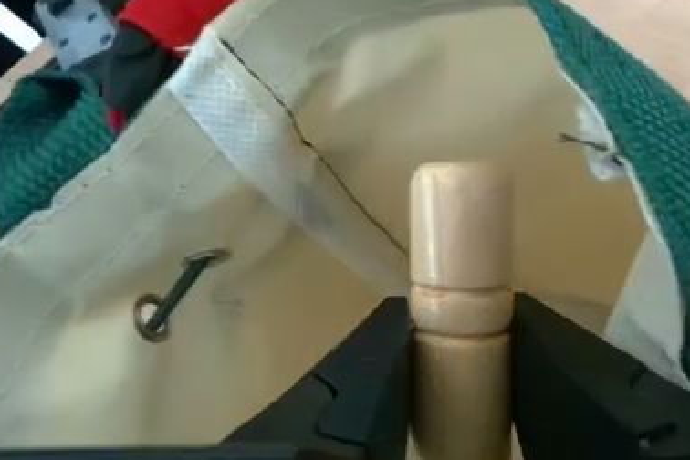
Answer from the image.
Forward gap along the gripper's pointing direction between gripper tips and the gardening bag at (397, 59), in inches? 0.9 inches from the fingertips.
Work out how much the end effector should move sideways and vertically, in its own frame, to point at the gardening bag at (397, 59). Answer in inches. The sideways and vertical offset from the gripper's axis to the gardening bag at (397, 59) is 0.4 inches to the left and 1.7 inches up.
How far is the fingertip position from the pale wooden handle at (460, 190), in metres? The fingertips are 0.030 metres from the pale wooden handle at (460, 190).
